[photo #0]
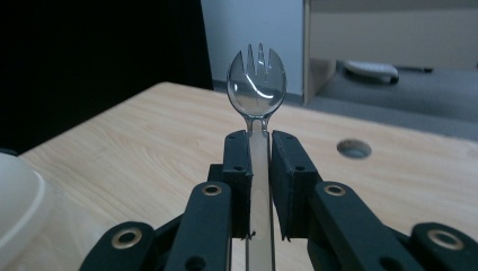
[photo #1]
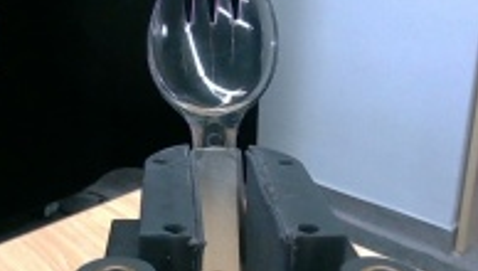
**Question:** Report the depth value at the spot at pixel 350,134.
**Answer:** Approx. 189.2 centimetres

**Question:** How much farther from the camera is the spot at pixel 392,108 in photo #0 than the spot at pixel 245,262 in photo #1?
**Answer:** 137.3 centimetres

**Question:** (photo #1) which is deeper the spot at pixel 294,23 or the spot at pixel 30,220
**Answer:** The spot at pixel 294,23

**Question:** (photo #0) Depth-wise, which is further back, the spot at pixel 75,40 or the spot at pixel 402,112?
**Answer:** The spot at pixel 402,112

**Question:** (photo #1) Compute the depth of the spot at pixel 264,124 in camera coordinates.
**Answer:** Approx. 216.4 centimetres

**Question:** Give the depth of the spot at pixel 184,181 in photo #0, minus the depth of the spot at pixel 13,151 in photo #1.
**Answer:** -98.2 centimetres

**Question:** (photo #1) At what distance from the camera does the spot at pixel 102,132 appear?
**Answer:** Approx. 151.8 centimetres

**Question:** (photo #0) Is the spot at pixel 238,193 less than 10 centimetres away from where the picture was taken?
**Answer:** Yes

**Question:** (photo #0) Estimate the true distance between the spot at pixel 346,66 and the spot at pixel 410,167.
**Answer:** Approx. 174.0 centimetres

